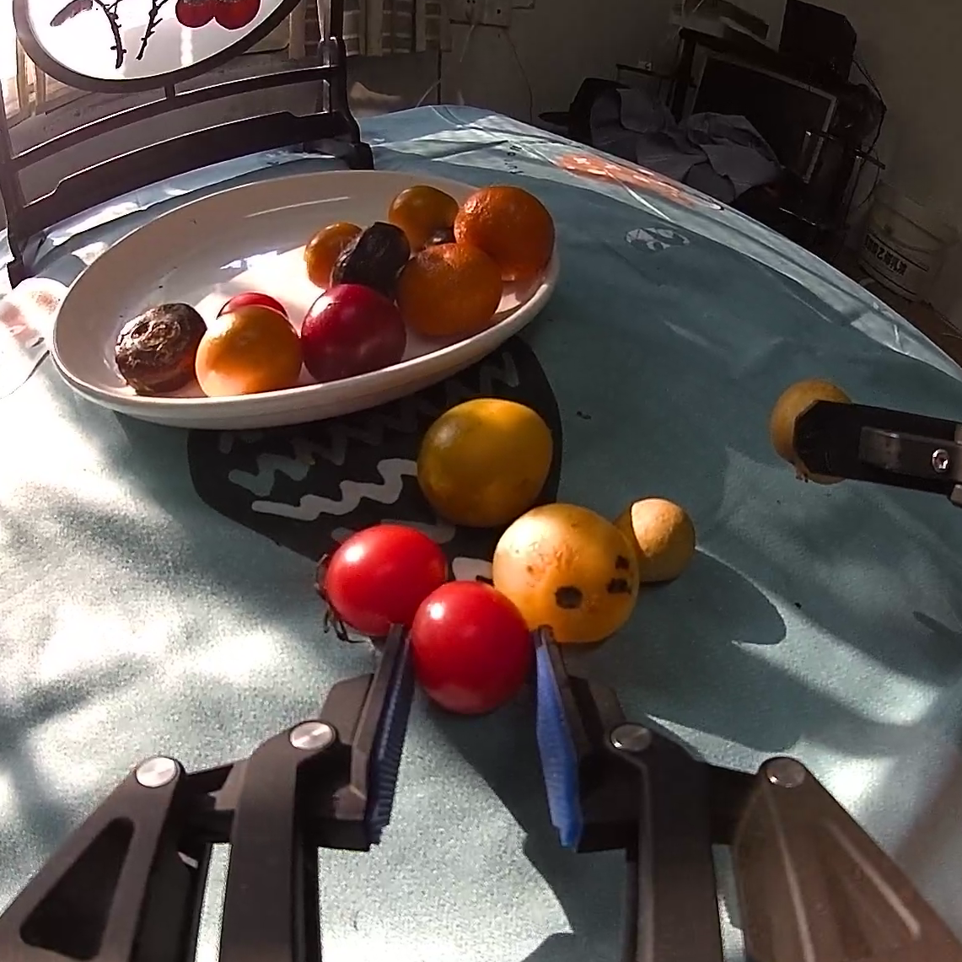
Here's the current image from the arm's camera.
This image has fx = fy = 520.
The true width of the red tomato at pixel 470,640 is 3.0 cm.
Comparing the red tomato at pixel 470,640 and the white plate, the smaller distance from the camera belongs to the red tomato.
